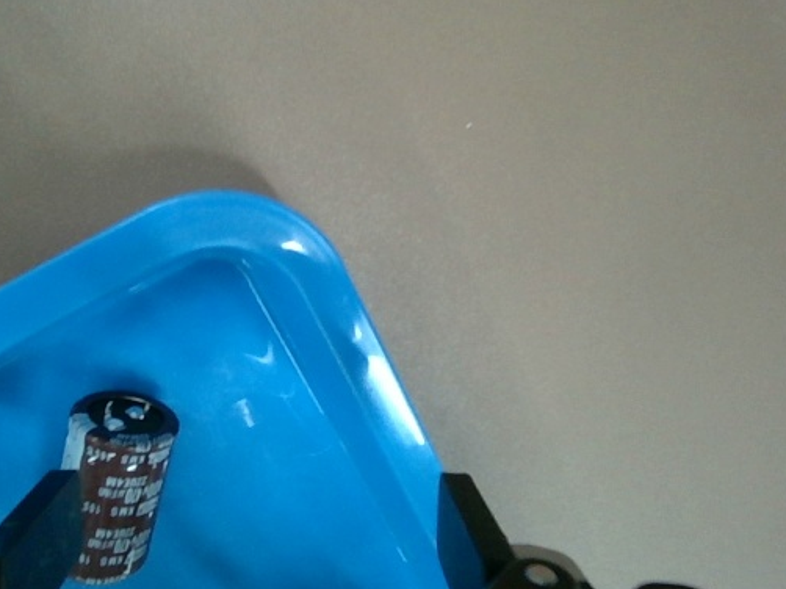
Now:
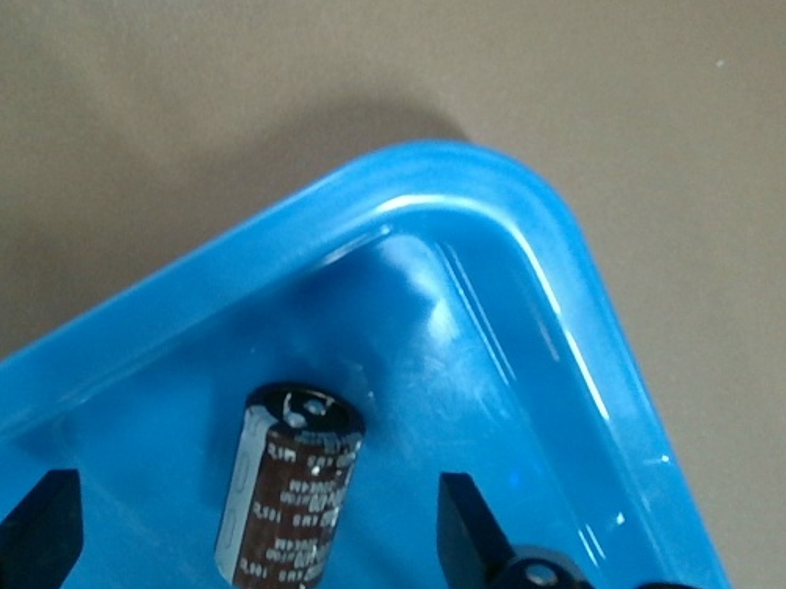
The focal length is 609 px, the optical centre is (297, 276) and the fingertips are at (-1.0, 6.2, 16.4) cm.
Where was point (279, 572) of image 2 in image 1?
[101, 558]
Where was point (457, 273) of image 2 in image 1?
[265, 301]
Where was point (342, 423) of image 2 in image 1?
[157, 425]
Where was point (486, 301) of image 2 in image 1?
[289, 327]
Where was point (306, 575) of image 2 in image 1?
[126, 559]
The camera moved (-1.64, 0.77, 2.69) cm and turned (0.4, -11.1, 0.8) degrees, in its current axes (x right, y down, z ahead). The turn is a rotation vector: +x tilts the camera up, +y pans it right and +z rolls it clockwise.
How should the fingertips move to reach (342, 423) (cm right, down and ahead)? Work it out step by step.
Same point in image 1: (157, 425)
Lens distortion: small
Without the rotation = (157, 425) rotated by (-0.4, 11.1, -0.8) degrees = (279, 427)
Parallax in x = 279 - 342 = -63 px
Pixels from centre = 279 - 297 = -18 px
Depth = (focal length × move right - pixels from centre × move ahead) / parallax = (609 × (-1.64) - (-18) × 2.69) / (-63) = (-998.76 - (-48.42)) / (-63) = -950.34 / (-63) = 15.1 cm
Right of the camera = (x - centre x) × depth / focal length = (342 - 297) × 15.1 / 609 = 1.1 cm
Down from the camera = (y - centre y) × depth / focal length = (423 - 276) × 15.1 / 609 = 3.6 cm
From the fingertips = (right, down, depth) - fingertips = (1.1, 3.6, 15.1) - (-1.0, 6.2, 16.4) = (2.1, -2.6, -1.3) cm
Between the fingers? no
